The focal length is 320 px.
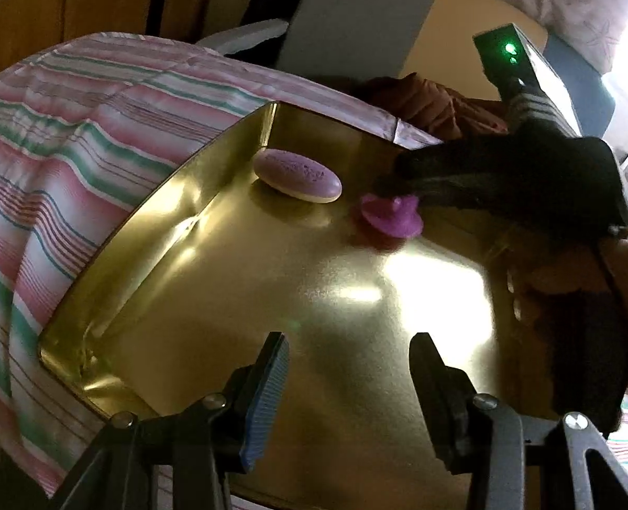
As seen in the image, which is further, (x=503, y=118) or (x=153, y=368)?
(x=503, y=118)

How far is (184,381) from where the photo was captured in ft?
0.50

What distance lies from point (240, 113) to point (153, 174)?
0.14 meters

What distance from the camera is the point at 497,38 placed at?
122mm

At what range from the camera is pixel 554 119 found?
3.98 inches

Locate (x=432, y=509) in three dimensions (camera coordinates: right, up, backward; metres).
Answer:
(0.063, -0.148, -0.133)

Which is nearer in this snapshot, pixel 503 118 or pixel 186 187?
pixel 186 187

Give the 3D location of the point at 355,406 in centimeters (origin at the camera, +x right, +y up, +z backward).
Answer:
(2.2, -8.7, -16.9)

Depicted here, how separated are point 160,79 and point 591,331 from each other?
508 millimetres

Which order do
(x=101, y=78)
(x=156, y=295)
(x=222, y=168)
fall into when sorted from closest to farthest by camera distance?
1. (x=156, y=295)
2. (x=222, y=168)
3. (x=101, y=78)

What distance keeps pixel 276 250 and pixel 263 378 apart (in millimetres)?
141

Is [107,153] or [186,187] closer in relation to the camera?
[186,187]

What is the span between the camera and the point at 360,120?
40.7 centimetres

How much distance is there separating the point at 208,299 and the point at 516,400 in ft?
0.75

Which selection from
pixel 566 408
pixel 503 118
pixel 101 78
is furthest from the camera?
pixel 503 118

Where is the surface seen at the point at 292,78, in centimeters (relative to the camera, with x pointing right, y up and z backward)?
(-4.0, 27.3, -44.8)

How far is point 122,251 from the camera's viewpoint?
150mm

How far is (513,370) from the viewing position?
206mm

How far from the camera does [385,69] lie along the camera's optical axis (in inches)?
32.74

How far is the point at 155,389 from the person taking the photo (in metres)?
0.14

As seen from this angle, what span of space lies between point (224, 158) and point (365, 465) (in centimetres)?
22.6

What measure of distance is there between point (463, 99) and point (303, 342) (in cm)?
66.6

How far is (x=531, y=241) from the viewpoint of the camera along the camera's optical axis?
13.5 cm
